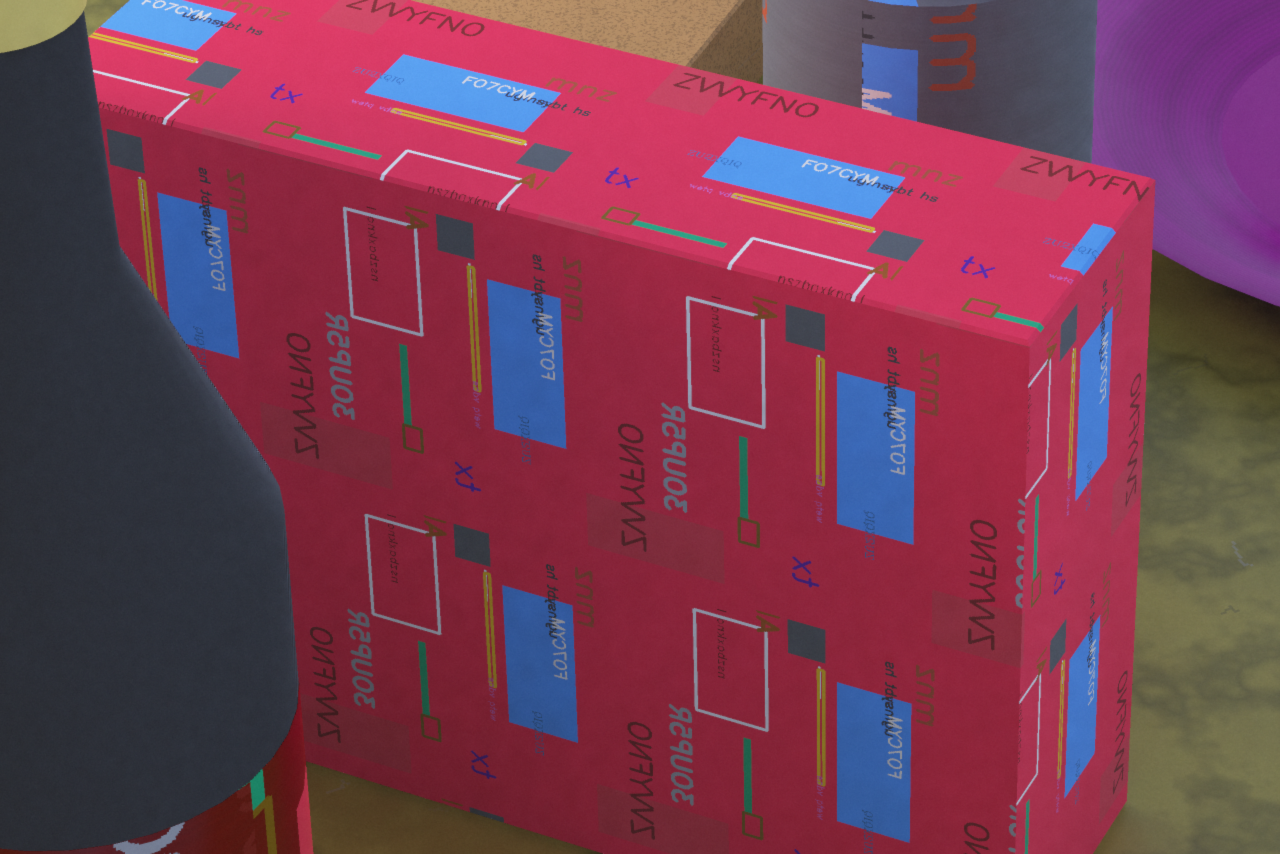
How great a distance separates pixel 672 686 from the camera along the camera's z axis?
95.8cm

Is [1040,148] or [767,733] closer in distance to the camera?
[767,733]

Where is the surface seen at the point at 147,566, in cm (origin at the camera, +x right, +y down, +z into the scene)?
(-7.7, 2.2, 75.0)

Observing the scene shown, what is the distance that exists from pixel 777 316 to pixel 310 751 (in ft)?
0.590

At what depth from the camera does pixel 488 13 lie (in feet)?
3.979

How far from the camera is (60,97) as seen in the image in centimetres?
72.0

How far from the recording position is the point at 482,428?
94.4 centimetres

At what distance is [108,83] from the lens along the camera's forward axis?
3.118 ft

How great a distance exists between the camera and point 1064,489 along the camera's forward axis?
2.987 feet

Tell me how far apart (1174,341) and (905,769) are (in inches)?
9.06

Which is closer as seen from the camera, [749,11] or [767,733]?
[767,733]

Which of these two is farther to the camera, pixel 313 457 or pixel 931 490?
pixel 313 457

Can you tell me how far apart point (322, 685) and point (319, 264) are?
4.23 inches

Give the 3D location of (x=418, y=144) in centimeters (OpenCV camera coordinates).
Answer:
(-4.3, -5.4, 92.9)

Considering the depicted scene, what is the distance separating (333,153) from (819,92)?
0.162 metres

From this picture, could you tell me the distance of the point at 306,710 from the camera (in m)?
1.011

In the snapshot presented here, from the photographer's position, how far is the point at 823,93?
3.456 ft
